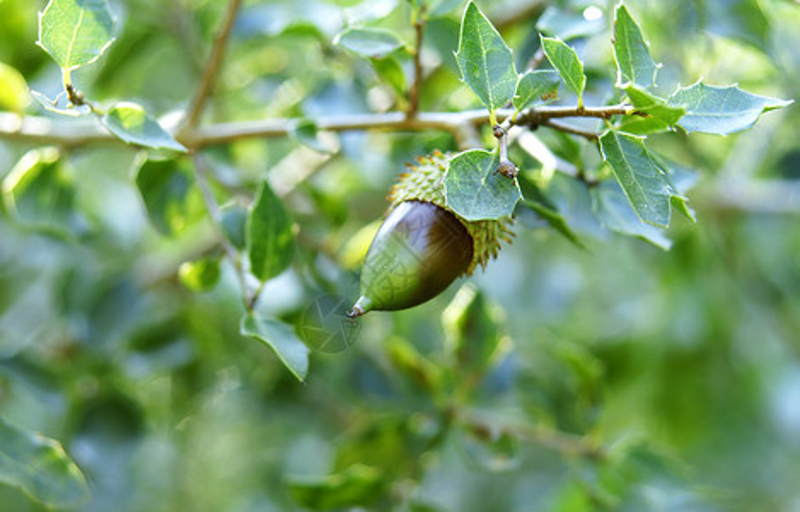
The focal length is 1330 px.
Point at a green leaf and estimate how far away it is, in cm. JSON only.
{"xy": [720, 108], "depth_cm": 20.3}
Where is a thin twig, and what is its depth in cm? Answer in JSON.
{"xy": [219, 229], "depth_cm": 25.3}
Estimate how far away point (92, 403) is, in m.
0.307
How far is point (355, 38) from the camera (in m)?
0.237
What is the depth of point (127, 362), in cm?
32.0
